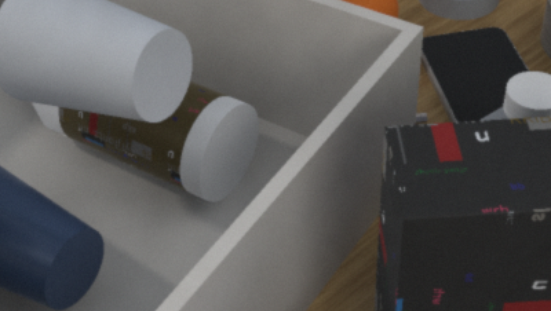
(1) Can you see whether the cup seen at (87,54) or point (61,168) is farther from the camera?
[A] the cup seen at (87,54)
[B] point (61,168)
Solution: B
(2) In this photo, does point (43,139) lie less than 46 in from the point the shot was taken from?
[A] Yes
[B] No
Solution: A
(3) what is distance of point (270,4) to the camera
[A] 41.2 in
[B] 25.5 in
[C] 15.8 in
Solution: B
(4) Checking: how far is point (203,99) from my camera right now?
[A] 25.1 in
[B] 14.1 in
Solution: A
